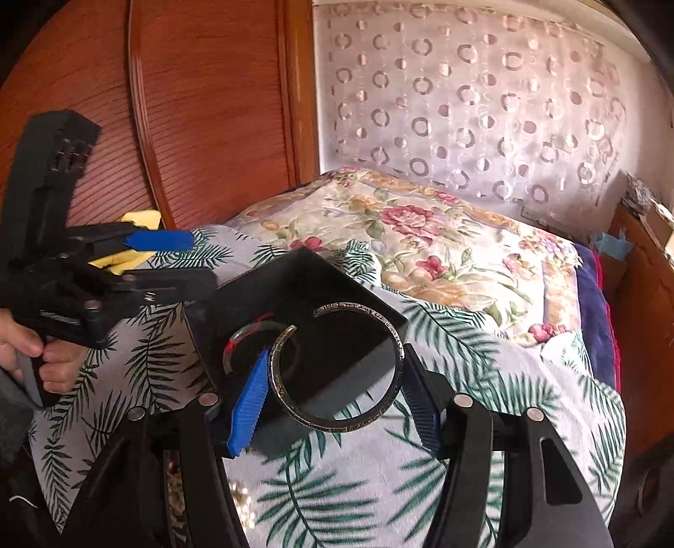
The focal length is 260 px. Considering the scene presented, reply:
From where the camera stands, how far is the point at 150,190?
0.698 m

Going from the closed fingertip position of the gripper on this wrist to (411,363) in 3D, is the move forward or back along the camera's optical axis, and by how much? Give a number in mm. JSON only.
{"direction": "back", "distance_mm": 28}

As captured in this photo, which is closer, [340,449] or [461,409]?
[461,409]

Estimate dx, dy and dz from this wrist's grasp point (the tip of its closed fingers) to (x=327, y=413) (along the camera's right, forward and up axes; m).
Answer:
(-0.007, 0.029, -0.049)

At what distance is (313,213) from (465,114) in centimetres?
134.9

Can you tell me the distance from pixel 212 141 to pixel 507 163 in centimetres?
175.7

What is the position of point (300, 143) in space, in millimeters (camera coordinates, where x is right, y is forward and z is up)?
(-188, 1212, 739)

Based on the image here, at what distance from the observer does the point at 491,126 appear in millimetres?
1259

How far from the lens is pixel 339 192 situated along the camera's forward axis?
44.01 inches

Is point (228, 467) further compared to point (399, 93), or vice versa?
point (399, 93)

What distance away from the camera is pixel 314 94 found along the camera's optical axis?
174.2 cm

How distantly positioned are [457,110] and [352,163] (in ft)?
3.302

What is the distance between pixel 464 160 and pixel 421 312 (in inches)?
69.84

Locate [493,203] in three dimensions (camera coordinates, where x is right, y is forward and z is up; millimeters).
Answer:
(1151, 1574, 591)

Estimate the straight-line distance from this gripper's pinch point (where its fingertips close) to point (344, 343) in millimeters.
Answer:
72

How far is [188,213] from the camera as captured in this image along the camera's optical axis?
2.815ft

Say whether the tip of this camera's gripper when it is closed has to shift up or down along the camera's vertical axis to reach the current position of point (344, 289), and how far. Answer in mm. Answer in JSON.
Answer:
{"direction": "up", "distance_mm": 32}

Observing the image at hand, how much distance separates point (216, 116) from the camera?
0.767m

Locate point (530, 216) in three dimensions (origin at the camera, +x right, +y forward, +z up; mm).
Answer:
(1405, 1435, 490)

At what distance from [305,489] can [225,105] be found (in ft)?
3.723

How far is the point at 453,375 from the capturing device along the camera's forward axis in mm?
191

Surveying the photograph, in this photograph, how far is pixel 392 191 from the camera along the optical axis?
1175 mm

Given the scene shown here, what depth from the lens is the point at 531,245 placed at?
0.841m

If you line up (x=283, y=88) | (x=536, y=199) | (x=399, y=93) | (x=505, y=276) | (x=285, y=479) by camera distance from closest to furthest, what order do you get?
(x=285, y=479), (x=505, y=276), (x=283, y=88), (x=536, y=199), (x=399, y=93)

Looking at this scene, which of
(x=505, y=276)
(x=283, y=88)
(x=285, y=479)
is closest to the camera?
(x=285, y=479)

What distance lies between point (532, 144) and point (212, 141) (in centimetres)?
184.0

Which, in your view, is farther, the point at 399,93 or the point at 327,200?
the point at 399,93
